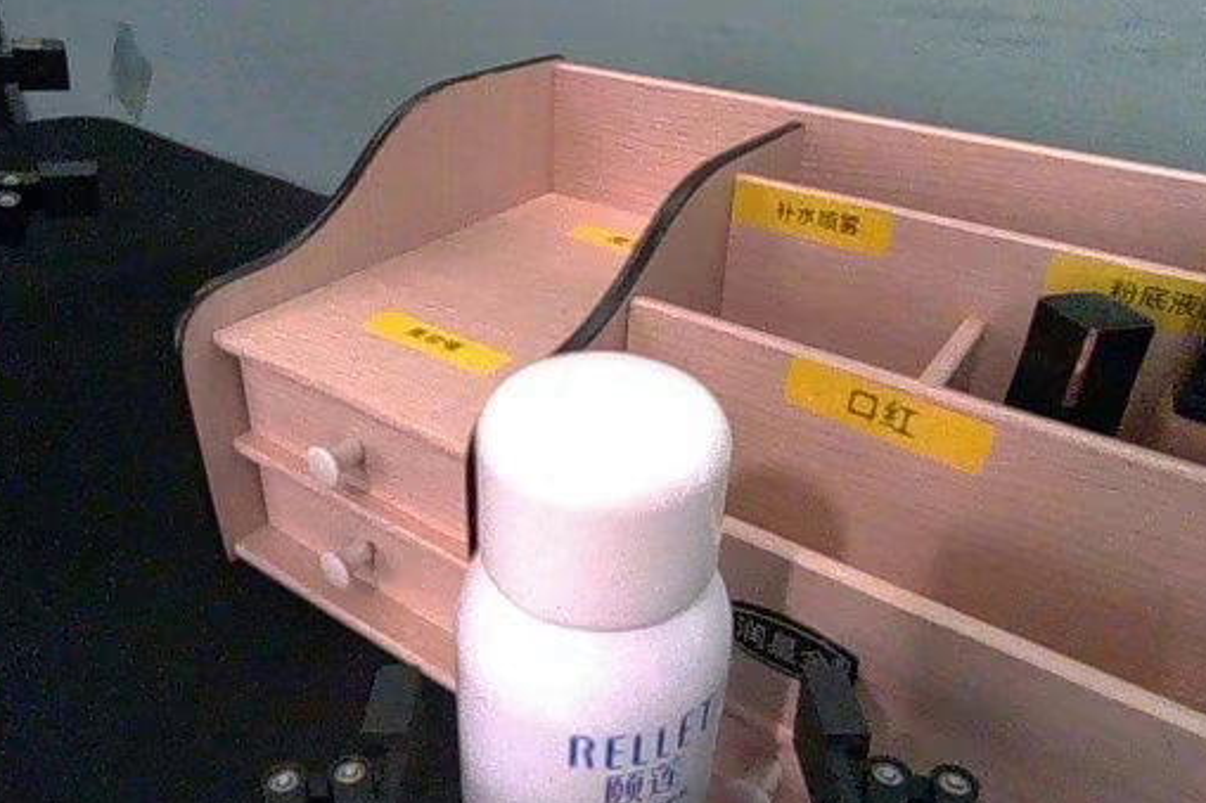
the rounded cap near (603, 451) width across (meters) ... 0.034
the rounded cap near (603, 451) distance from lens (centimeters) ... 12.2
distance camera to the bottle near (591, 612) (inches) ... 5.0
